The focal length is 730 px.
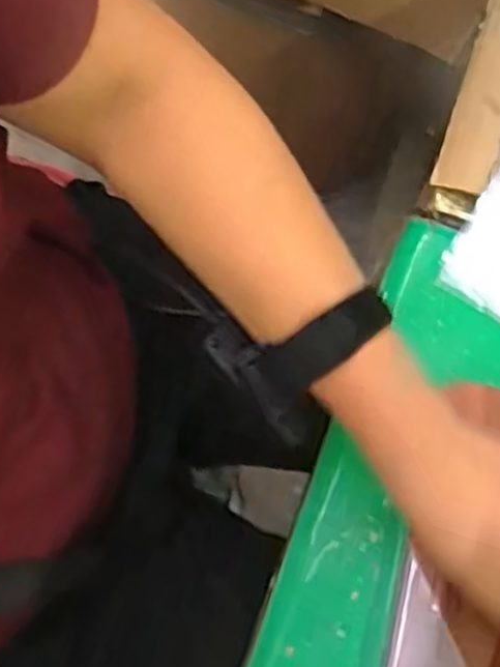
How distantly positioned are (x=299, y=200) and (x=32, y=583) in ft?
0.742

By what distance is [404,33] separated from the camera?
0.601 meters

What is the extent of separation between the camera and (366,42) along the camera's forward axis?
0.695 m

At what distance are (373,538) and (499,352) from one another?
120 mm

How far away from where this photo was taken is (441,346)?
422mm

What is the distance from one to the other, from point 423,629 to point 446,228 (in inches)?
8.21

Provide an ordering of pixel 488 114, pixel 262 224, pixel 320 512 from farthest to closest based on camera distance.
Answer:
pixel 488 114 → pixel 320 512 → pixel 262 224

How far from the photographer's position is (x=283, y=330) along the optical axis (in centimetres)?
33.6

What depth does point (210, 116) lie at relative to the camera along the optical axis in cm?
30.3

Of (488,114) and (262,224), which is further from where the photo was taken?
(488,114)

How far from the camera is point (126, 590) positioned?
1.688ft

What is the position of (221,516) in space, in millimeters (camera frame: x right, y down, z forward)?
(-18, 121, 572)

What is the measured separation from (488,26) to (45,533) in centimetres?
41.3

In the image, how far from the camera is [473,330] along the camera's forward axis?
423 mm

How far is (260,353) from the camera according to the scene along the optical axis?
36.3cm

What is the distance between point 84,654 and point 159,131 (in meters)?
0.345

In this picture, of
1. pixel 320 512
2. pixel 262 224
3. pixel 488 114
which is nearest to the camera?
pixel 262 224

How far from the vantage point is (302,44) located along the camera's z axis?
71.4 centimetres

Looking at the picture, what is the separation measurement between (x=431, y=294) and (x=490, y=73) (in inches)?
6.28

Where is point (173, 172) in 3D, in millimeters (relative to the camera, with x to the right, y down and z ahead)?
(-32, -69, 304)

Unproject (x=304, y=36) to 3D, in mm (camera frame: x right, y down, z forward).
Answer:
(57, -306, 705)

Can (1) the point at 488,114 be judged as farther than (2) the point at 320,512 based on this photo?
Yes
